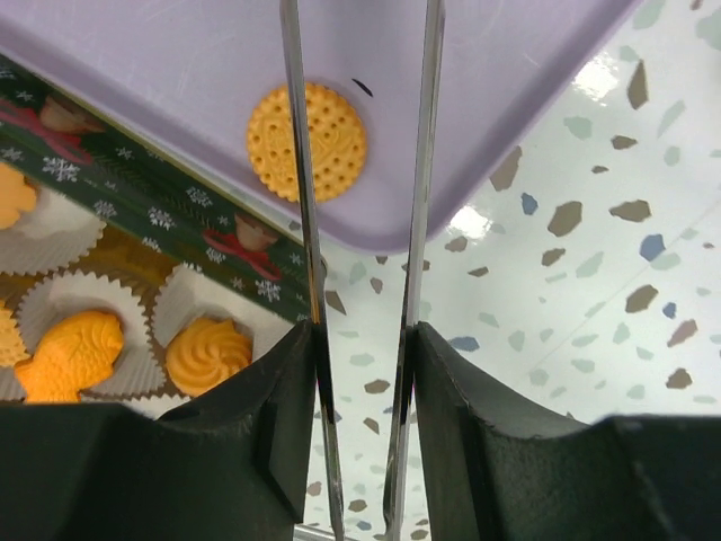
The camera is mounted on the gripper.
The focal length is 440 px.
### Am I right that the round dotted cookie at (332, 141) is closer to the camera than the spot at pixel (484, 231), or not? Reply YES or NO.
YES

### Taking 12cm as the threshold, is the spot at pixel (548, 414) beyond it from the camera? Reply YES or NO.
NO

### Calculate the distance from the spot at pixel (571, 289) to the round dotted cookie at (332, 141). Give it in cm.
14.6cm

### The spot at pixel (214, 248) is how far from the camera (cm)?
17.0cm

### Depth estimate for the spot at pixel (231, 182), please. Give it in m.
0.182m

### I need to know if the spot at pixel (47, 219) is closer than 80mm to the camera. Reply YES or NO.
NO

